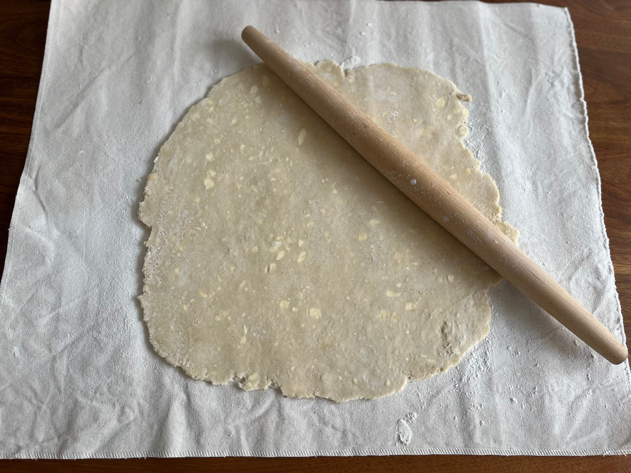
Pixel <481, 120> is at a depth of 65.1 cm.
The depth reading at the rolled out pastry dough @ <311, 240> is 58.7 cm.
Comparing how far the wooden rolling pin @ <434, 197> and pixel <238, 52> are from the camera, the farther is pixel <238, 52>.
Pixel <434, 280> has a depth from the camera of 57.6 cm.
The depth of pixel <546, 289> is 54.8 cm.
